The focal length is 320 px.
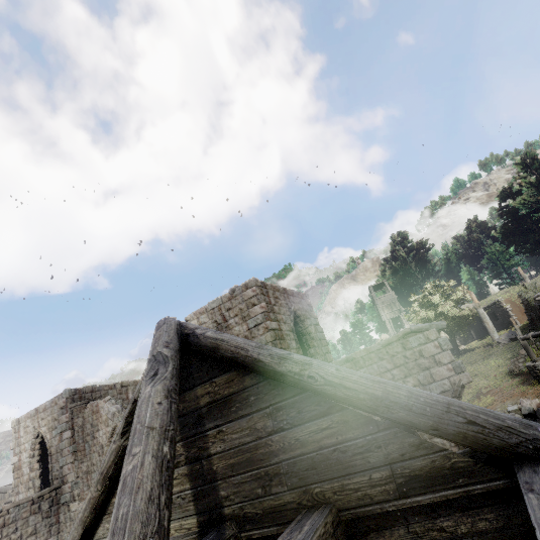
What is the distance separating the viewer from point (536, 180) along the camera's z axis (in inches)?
1338

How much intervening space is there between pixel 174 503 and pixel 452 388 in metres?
9.49

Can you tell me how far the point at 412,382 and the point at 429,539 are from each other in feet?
28.9

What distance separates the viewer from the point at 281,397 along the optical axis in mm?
4562

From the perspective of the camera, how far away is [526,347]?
15400 millimetres

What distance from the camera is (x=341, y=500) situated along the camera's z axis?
3.91 metres

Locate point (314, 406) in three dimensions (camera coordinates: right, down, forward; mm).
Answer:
(605, 1822, 4267)

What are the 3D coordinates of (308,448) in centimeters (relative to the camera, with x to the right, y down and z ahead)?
(52, 236, 424)

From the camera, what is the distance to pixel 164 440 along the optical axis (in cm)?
328

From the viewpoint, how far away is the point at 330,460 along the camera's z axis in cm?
405

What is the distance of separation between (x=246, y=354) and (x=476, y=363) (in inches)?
955

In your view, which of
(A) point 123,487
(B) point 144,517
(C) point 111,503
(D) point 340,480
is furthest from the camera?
(C) point 111,503

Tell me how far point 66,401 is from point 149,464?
19.6 meters

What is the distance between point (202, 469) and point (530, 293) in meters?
20.7

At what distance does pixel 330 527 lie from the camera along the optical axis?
145 inches

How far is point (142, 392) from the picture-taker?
397 cm

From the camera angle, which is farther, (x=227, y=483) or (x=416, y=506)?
(x=227, y=483)

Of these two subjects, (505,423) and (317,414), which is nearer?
(505,423)

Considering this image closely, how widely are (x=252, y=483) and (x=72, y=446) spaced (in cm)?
1766

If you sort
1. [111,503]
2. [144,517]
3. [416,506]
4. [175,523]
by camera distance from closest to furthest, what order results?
[144,517]
[416,506]
[175,523]
[111,503]

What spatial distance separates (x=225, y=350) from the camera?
197 inches

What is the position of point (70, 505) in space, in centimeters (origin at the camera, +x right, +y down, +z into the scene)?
(-992, 1182, 1694)

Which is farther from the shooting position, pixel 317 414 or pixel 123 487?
pixel 317 414
